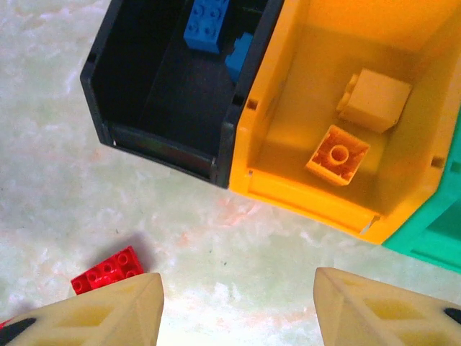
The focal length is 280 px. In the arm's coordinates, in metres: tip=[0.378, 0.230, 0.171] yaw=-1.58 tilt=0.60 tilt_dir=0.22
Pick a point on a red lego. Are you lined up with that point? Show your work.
Red lego: at (122, 266)
Spot straight below the gripper: (265, 240)
Error right in the image ~ -0.123 m
Error up in the image ~ -0.019 m
Image right, in the arm's axes = (cos(yaw), sin(yaw)) = (cos(-1.58), sin(-1.58)) = (-0.009, -1.000)
Image up, in the arm's axes = (-sin(yaw), cos(yaw)) = (1.000, -0.009)
Move = error right * image right + error up * image up = -0.123 * (-0.009, -1.000) + (-0.019) * (1.000, -0.009) = (-0.018, 0.123) m
Target = tip + move = (0.378, 0.230) + (-0.018, 0.123) = (0.360, 0.353) m
Distance to move = sqrt((-0.018)**2 + 0.123**2) = 0.124 m
Lined up (within 0.02 m)? 0.124 >= 0.02, so no
